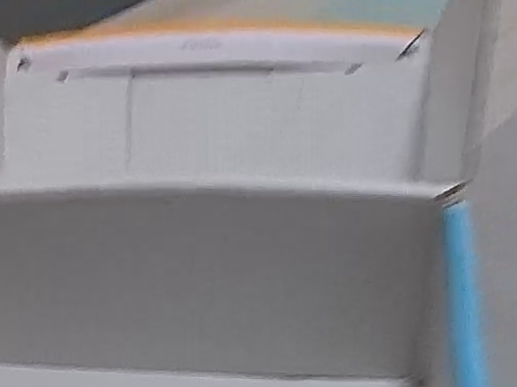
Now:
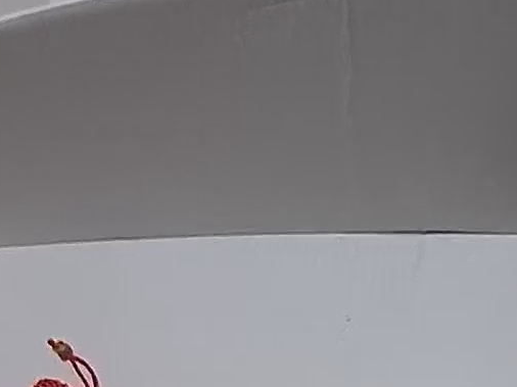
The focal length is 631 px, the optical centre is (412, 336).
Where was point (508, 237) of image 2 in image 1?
[361, 381]
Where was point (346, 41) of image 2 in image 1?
[216, 236]
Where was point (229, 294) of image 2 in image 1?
out of view
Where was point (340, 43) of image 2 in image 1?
[211, 237]
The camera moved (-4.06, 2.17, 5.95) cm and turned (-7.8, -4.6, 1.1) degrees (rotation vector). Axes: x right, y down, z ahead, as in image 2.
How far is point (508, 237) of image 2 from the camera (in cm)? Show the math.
Same point in image 1: (361, 381)
Lens distortion: small
Corrected for the turn = (361, 381) rotated by (7.8, 4.6, -1.1) degrees = (412, 295)
Parallax in x = 412 - 508 = -96 px
Pixels from centre = 412 - 412 = 0 px
Depth = (focal length * move right - pixels from centre * move ahead) / parallax = (631 * (-4.06) - 0 * 5.95) / (-96) = (-2561.86 - 0) / (-96) = -2561.86 / (-96) = 26.7 cm
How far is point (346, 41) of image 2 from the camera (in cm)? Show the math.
Same point in image 1: (216, 236)
Lens distortion: too large to triangulate
Depth by eye: about 18.7 cm
